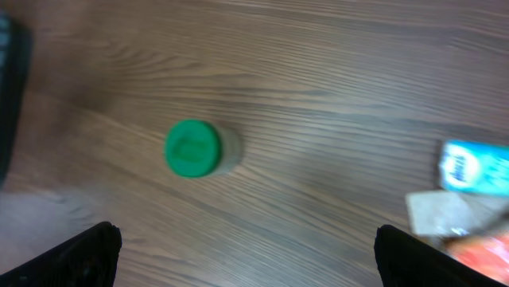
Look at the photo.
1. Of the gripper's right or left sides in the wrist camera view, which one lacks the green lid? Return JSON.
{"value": "right"}
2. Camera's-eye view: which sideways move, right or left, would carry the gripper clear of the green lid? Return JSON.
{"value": "right"}
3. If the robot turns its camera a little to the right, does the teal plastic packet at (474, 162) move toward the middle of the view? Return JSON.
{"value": "yes"}
